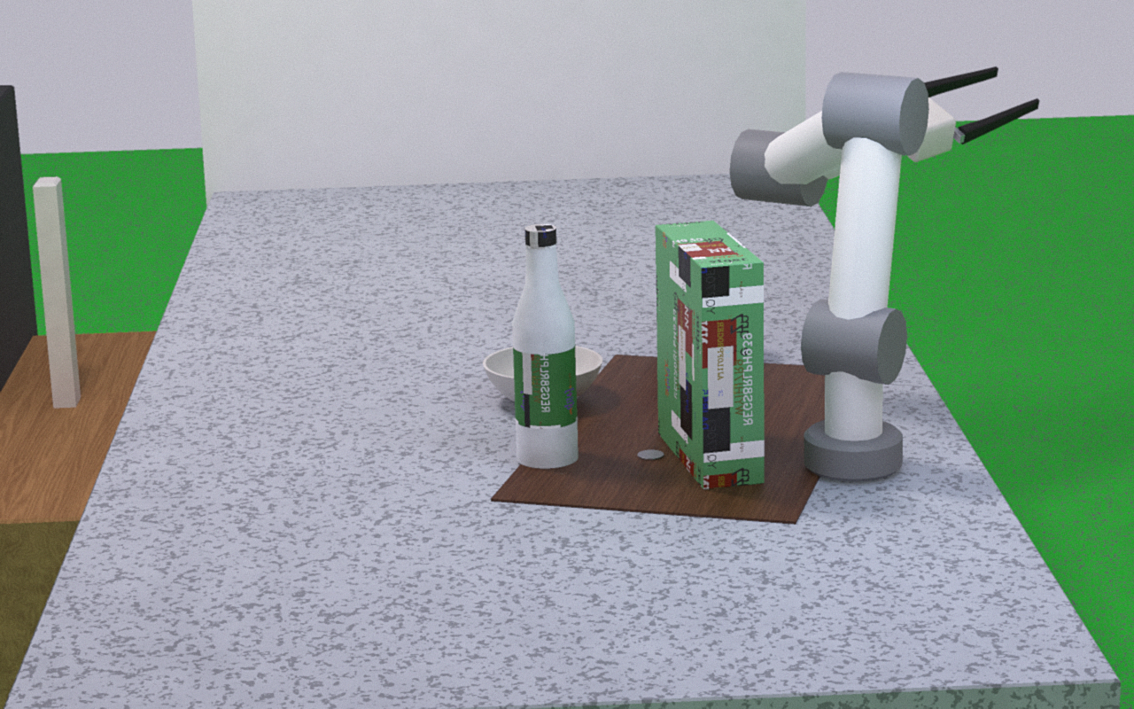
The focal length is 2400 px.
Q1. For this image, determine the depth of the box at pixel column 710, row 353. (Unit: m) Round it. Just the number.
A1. 2.2

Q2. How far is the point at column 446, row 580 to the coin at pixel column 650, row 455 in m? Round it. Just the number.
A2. 0.3

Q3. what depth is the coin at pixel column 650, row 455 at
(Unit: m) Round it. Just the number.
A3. 2.3

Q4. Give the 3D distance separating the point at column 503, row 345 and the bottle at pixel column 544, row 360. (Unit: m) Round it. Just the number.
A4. 0.4

